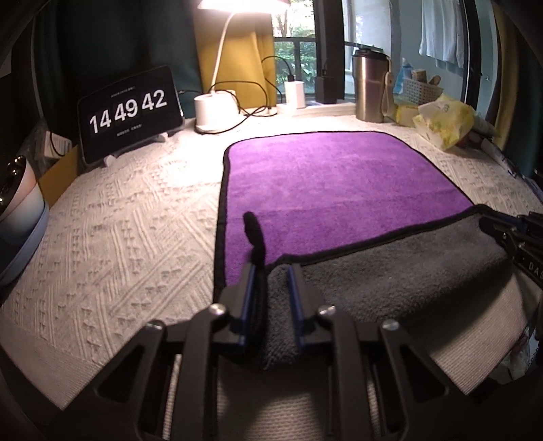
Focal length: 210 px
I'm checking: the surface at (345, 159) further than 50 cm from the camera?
No

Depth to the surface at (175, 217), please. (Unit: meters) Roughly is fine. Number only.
0.19

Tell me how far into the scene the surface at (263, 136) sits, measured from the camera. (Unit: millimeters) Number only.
319

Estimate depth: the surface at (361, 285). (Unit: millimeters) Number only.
112

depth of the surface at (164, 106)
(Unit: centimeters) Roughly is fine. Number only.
36

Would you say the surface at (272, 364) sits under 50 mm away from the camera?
No

